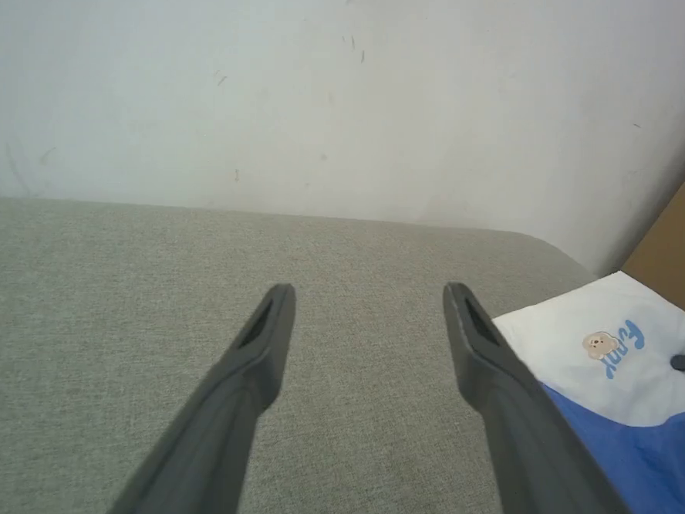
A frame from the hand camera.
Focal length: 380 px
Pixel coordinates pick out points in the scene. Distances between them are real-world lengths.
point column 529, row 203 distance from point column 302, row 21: 593 mm.
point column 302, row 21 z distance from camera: 523 mm.
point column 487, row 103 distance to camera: 659 mm.
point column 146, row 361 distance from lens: 244 mm.
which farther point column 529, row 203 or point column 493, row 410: Point column 529, row 203.
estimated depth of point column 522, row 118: 695 mm.
